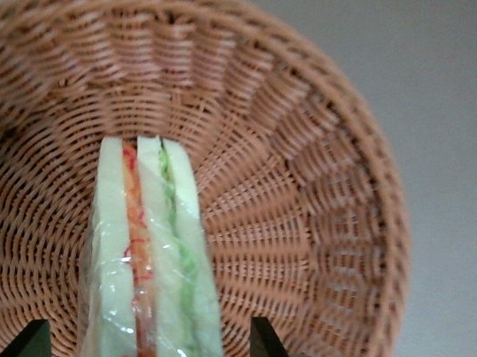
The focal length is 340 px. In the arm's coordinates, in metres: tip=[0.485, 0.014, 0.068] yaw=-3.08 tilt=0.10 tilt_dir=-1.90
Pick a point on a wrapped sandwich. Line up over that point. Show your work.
Wrapped sandwich: pixel (148, 285)
Going straight down, the gripper lands at: (170, 319)
Offset right in the image ≈ -0.008 m
Offset up in the image ≈ 0.024 m
Image right, in the arm's axes = (cos(yaw), sin(yaw)) = (cos(-3.08), sin(-3.08)) = (-0.998, -0.062)
Image up, in the arm's axes = (-sin(yaw), cos(yaw)) = (0.062, -0.998)
Move = offset right × image right + offset up × image up = -0.008 × (-0.998, -0.062) + 0.024 × (0.062, -0.998) = (0.009, -0.023) m
Target = tip + move = (0.485, 0.014) + (0.009, -0.023) = (0.494, -0.009) m
Length of the move = √(0.009² + (-0.023)²) = 0.025 m
Already lined up (within 0.02 m)? 0.025 ≥ 0.02, so no
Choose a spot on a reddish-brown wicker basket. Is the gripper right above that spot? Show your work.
Reddish-brown wicker basket: pixel (300, 170)
Going straight down, the gripper lands at: (170, 319)
Offset right in the image ≈ 0.080 m
Offset up in the image ≈ 0.072 m
Image right, in the arm's axes = (cos(yaw), sin(yaw)) = (cos(-3.08), sin(-3.08)) = (-0.998, -0.062)
Image up, in the arm's axes = (-sin(yaw), cos(yaw)) = (0.062, -0.998)
Move = offset right × image right + offset up × image up = 0.080 × (-0.998, -0.062) + 0.072 × (0.062, -0.998) = (-0.075, -0.077) m
Target = tip + move = (0.485, 0.014) + (-0.075, -0.077) = (0.410, -0.063) m
Length of the move = √((-0.075)² + (-0.077)²) = 0.107 m
Lined up (within 0.02 m)? 0.107 ≥ 0.02, so no
